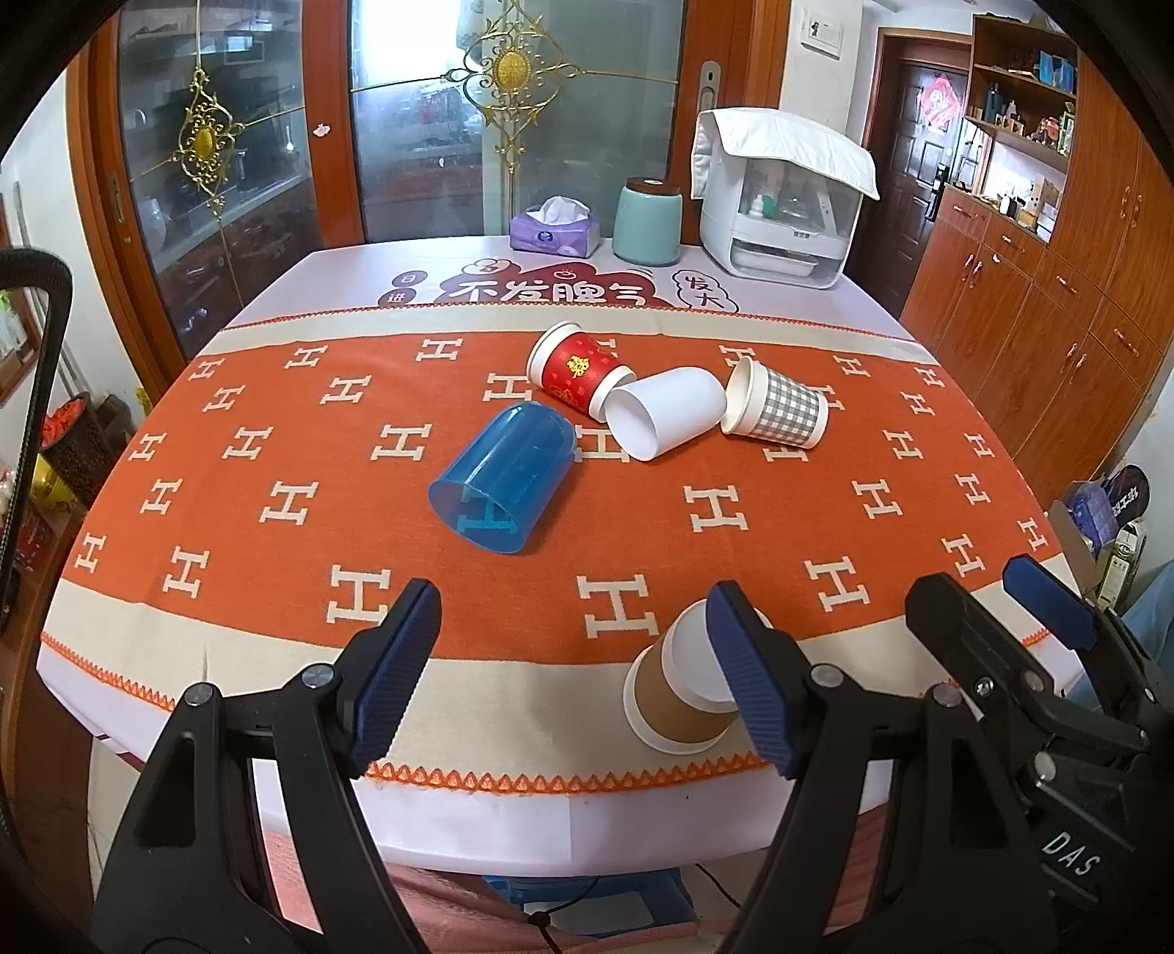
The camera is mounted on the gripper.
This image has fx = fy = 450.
If this photo were flipped upside down, would the blue plastic cup @ (506, 477) appear below the teal canister?
Answer:
no
If both were identical tools, which would look larger to this wrist camera, the teal canister or the white cup @ (664, 423)?
Answer:
the white cup
If you trim the photo inward from its right edge, which gets cut off first, the blue plastic cup @ (506, 477) or the grey checked cup @ (775, 403)?
Answer:
the grey checked cup
